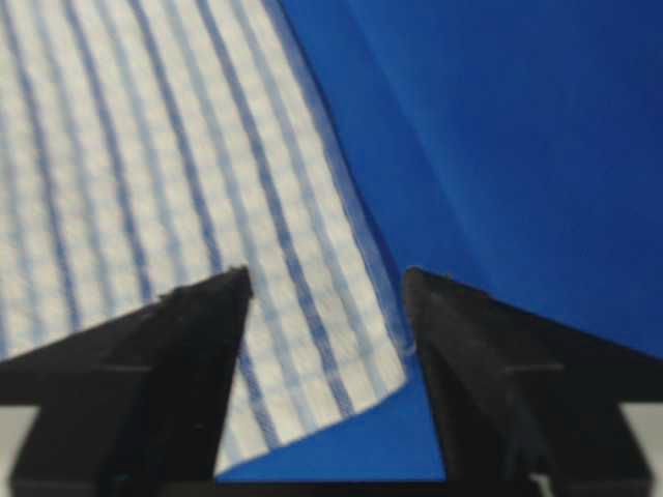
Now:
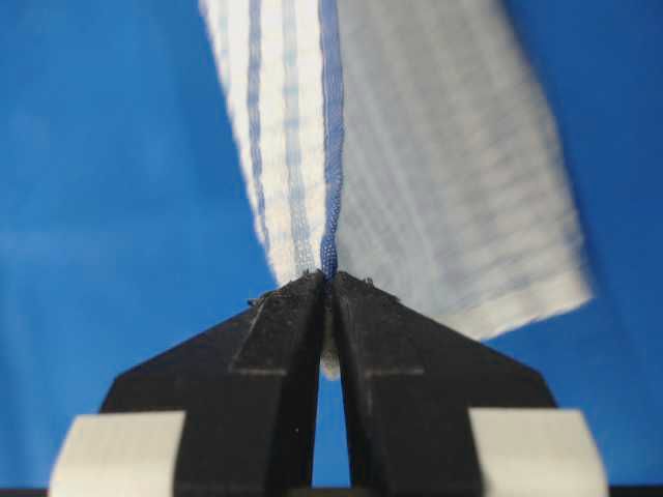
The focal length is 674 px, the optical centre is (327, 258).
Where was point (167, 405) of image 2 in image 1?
on the gripper
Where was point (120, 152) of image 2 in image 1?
out of view
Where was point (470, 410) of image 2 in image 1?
on the gripper
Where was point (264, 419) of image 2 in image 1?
on the gripper
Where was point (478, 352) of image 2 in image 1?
on the gripper
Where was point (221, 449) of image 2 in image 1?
on the gripper
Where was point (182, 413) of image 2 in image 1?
on the gripper
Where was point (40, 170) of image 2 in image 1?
out of view
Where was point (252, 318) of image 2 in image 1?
on the gripper
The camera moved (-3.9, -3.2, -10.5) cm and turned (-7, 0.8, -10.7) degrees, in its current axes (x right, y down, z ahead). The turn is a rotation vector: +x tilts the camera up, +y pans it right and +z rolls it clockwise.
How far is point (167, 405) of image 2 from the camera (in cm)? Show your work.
Match in image 1: it moves with the camera, so can't triangulate
Depth ≈ 7.9 cm
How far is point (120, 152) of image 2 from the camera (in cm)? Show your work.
Match in image 1: out of view, so can't triangulate
Depth ≈ 36.1 cm
